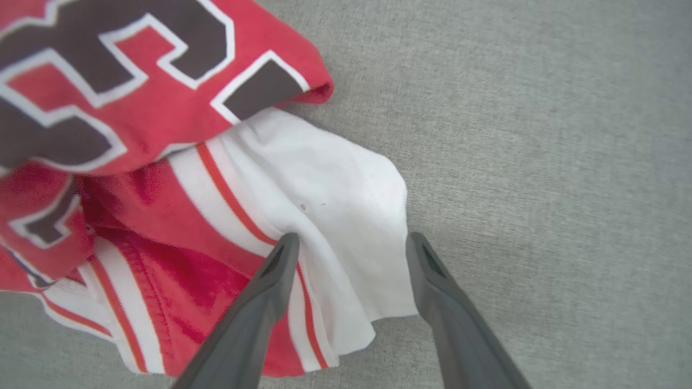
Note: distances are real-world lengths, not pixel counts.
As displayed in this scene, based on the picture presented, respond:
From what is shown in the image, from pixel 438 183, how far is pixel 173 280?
0.412 feet

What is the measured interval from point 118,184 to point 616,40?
0.874 ft

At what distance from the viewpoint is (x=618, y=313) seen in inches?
5.09

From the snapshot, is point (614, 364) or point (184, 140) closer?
point (184, 140)

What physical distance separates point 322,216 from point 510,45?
144 millimetres

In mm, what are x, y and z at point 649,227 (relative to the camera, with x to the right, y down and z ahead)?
(161, 18, 135)

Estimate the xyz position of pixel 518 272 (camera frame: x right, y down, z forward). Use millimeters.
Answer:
(85, 39, 131)

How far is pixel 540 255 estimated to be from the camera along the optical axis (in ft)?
0.433

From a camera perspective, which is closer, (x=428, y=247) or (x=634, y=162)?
(x=428, y=247)

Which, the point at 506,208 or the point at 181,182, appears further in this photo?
the point at 506,208

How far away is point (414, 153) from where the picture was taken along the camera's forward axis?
0.138 meters

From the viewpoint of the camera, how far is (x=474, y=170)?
137 millimetres

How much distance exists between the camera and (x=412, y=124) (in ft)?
0.459

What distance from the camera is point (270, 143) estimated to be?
0.108m

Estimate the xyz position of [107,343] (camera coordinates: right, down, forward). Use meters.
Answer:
(-0.123, 0.077, 0.133)

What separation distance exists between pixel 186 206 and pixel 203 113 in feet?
0.111

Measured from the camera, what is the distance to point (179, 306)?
4.21 inches

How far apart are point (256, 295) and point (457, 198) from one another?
10.4 centimetres

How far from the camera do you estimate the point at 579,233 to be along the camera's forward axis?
13.4cm

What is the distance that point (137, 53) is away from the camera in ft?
0.266

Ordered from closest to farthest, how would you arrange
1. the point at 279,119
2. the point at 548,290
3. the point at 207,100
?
the point at 207,100 < the point at 279,119 < the point at 548,290

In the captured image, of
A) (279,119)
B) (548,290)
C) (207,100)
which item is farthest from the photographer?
(548,290)
